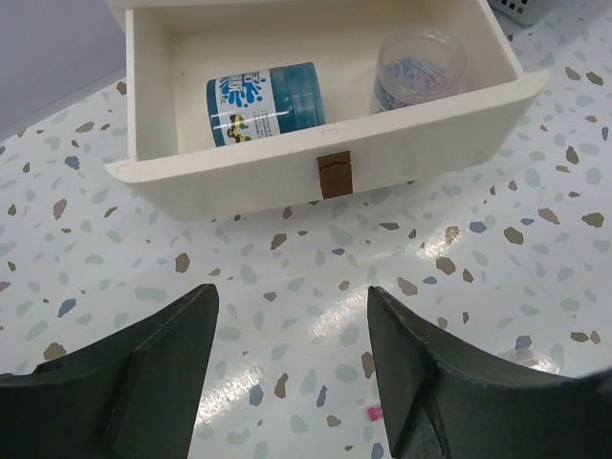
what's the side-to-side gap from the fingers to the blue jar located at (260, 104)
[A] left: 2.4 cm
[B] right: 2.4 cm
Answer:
[A] left: 2.4 cm
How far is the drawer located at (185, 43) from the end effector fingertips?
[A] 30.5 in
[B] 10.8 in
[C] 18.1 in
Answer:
[B] 10.8 in
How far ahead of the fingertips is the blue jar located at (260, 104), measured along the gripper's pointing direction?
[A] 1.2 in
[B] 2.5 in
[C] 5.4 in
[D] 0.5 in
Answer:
[C] 5.4 in
